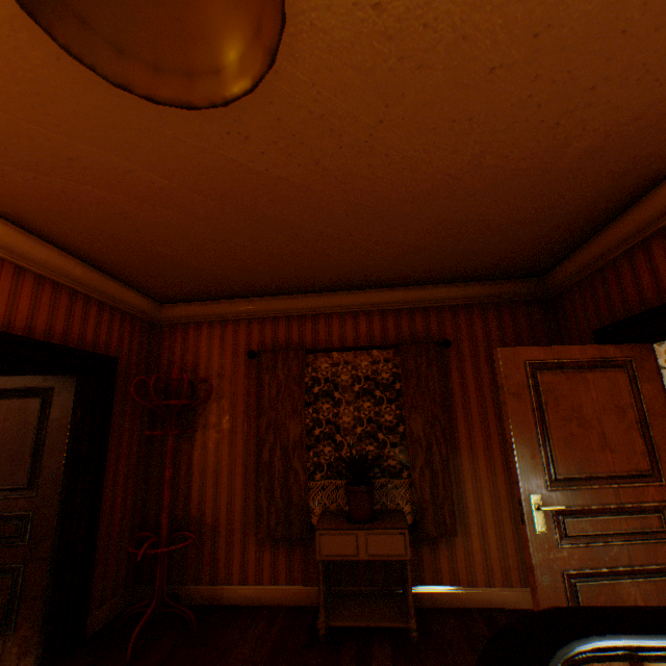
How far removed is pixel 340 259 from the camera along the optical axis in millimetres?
3127

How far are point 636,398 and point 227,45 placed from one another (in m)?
3.33

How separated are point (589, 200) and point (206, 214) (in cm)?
273

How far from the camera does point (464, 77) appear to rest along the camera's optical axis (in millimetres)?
1465

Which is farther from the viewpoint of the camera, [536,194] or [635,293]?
[635,293]

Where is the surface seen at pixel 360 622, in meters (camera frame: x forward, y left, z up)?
(2.69, -0.22, -2.34)

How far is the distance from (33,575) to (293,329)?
10.1 feet

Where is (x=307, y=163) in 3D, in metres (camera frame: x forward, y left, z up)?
(1.93, 0.15, 0.98)

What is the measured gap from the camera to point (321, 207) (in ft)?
7.66

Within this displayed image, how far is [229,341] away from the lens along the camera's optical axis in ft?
13.1

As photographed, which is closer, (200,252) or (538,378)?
(538,378)

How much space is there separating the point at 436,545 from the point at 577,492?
59.3 inches

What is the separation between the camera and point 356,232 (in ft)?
8.77

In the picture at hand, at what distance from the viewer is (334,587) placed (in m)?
3.28

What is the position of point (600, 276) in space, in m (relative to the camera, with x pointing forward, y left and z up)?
(2.95, -2.37, 0.50)

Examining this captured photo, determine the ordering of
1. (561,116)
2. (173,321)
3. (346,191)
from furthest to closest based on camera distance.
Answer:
(173,321) → (346,191) → (561,116)

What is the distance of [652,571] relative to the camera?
2.26 meters

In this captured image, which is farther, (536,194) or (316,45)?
(536,194)

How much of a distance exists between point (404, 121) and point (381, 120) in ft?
0.38

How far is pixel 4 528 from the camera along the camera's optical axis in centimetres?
275

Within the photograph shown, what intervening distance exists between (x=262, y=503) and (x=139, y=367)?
2031mm

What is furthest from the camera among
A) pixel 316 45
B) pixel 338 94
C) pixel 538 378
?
pixel 538 378

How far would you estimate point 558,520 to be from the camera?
2318 mm
